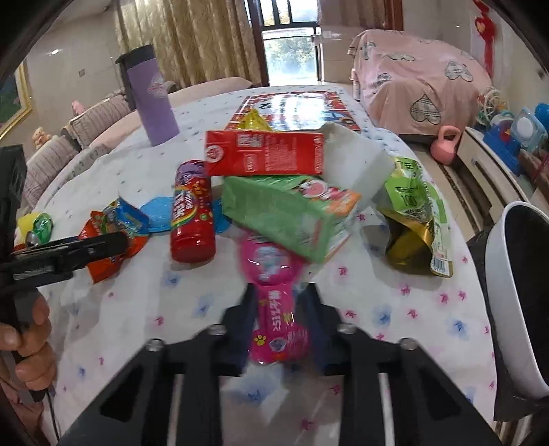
> Find the distance between the red tube at (192, 213) and the camera. [millimeters]
~143 mm
> In the actual world, the pink wrapper at (275, 309) is how far from the red carton at (264, 154) (millimeters)?
~100 mm
> How far off is the purple bottle at (151, 100) from whoever took this picture (millimeters)?
~251 mm
> Which sits in front relative to the camera, the green carton at (288, 216) or the picture book at (295, 110)?
the green carton
> Is the pink wrapper at (275, 309) less than 50 mm out from the lens? Yes or no?
no
> between the spot at (431, 256) and the red carton at (264, 154) which is further from camera
the red carton at (264, 154)
> in the picture how much farther away the spot at (133, 257) is than the spot at (270, 186)
[millimeters]
~33 mm
> The spot at (240, 323) is how far from the camera (millimeters)?
~85 mm
